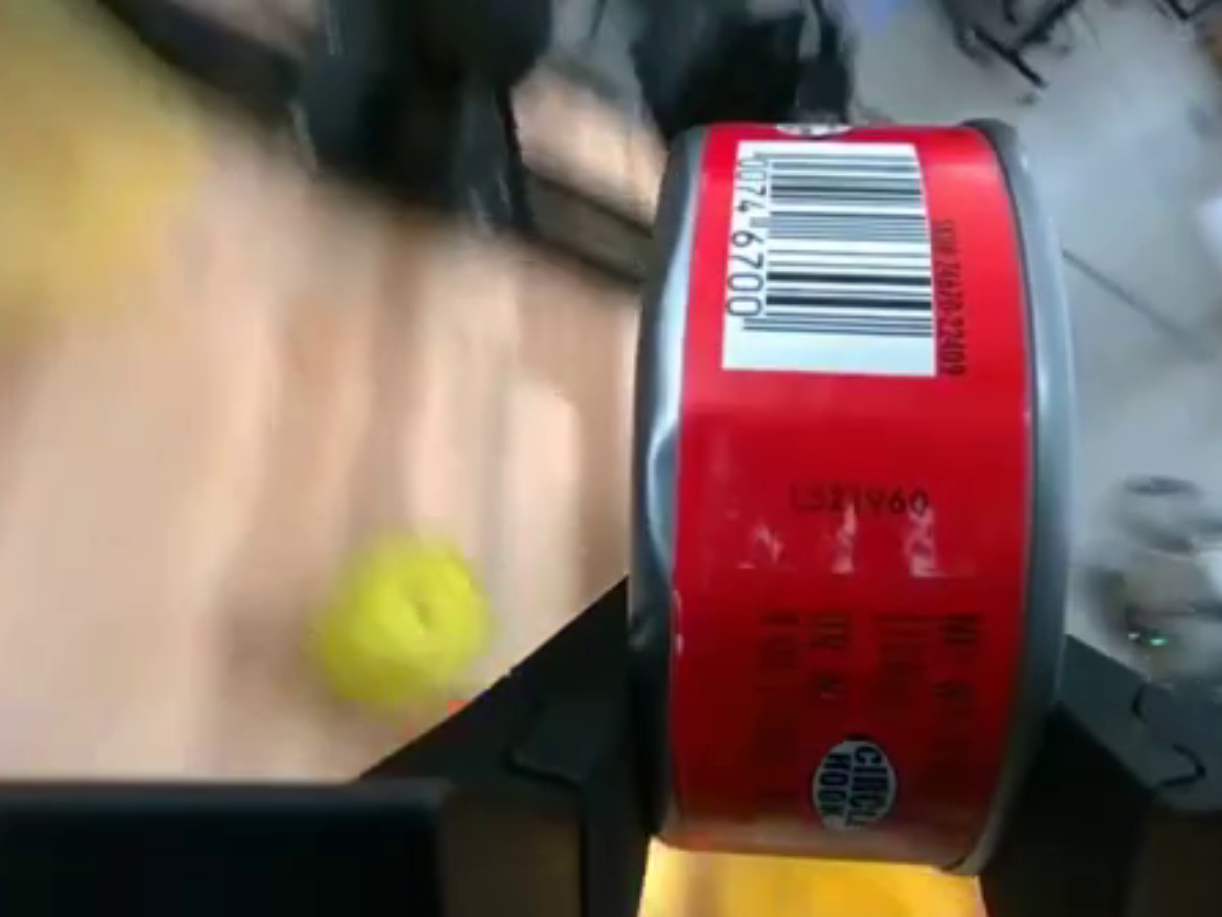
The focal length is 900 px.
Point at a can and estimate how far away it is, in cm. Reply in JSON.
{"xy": [847, 476], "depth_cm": 6.9}
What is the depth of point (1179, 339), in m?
4.523
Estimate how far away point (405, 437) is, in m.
0.479
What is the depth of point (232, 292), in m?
0.453
